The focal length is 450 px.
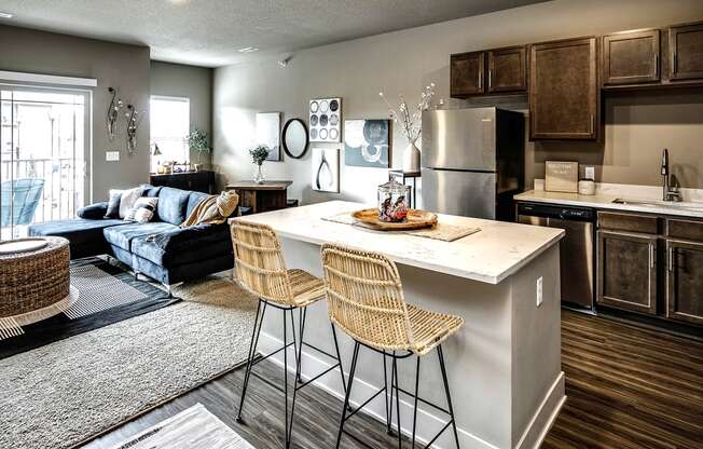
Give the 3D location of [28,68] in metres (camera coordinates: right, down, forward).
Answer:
(-4.05, -1.95, 5.62)

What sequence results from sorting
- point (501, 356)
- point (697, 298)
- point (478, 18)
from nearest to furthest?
point (501, 356), point (697, 298), point (478, 18)

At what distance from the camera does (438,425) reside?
2.09 m

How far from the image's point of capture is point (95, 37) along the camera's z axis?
5.99m

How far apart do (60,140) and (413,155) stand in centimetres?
481

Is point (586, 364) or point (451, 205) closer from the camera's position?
point (586, 364)

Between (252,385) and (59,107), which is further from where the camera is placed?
(59,107)

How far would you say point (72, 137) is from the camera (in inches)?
242

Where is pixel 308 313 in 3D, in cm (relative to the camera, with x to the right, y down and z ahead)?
(-25, 53, 267)

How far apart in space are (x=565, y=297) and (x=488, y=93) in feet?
6.70

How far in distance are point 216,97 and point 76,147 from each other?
2.75 m

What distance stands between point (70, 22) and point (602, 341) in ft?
20.9

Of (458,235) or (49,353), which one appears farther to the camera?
(49,353)

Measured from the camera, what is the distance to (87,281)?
4660 mm

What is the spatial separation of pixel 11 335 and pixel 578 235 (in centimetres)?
450

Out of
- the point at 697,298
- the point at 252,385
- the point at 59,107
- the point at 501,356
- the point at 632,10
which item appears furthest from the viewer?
the point at 59,107

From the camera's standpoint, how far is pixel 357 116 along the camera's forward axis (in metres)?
5.90

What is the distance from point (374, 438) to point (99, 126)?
5957 millimetres

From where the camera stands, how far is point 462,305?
200cm

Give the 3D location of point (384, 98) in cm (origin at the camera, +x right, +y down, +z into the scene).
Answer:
(41, -156, 558)

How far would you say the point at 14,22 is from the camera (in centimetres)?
528

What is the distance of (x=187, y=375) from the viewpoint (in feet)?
9.12

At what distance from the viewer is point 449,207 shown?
4395 millimetres
